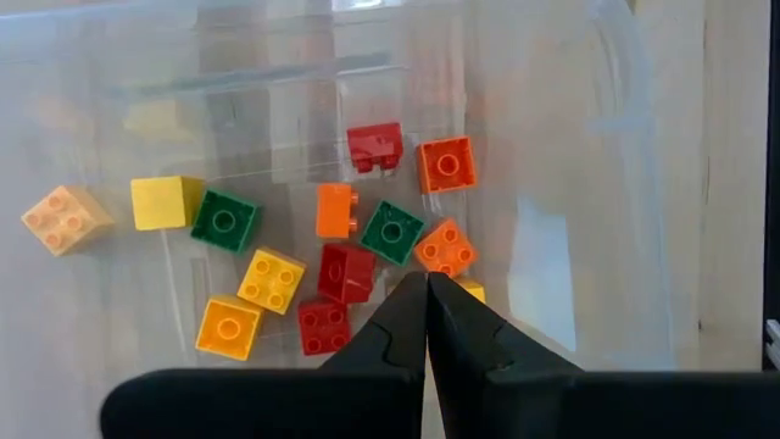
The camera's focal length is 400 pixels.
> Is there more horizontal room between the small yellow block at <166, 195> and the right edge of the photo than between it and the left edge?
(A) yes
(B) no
A
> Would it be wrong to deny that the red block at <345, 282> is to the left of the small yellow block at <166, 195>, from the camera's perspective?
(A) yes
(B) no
B
